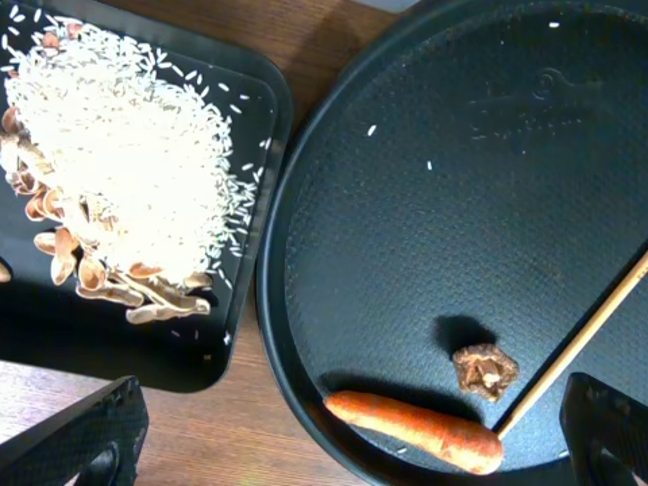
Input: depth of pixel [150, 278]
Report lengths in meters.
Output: The depth is 0.270 m.
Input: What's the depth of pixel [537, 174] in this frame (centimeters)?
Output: About 26.6 cm.
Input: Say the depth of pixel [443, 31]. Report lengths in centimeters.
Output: Depth: 24.0 cm.
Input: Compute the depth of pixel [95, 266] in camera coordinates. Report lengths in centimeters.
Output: Approximately 27.0 cm.
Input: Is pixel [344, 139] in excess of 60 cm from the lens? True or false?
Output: False.
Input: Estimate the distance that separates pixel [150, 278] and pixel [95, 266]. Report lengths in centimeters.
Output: Straight line: 3.3 cm.
